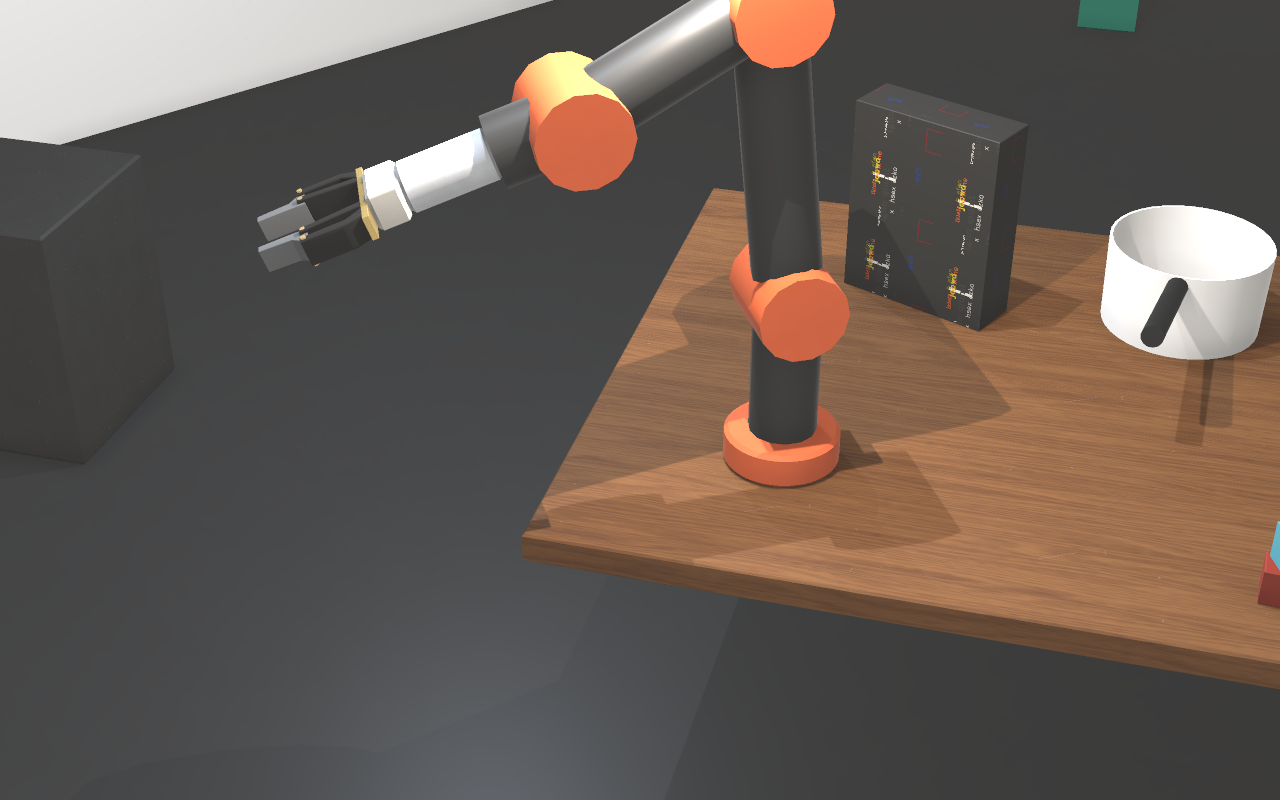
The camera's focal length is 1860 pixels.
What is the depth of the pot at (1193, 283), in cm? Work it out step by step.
Real span ≈ 16.3 cm
Edges: (1105, 270), (1266, 294)
Span in the image = √((1266 - 1105)² + (294 - 270)²) = 163 px
Distance from the camera = focal length · real span / span in the image = 1860 · 16.3 / 163 = 186.0 cm
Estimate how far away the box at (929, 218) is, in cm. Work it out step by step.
Real span ≈ 22.8 cm
Edges: (918, 309), (944, 100)
Span in the image = √((944 - 918)² + (309 - 100)²) = 211 px
Distance from the camera = focal length · real span / span in the image = 1860 · 22.8 / 211 = 201.0 cm
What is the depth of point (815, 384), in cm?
172.1
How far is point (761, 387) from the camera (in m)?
1.716
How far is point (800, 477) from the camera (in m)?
1.733
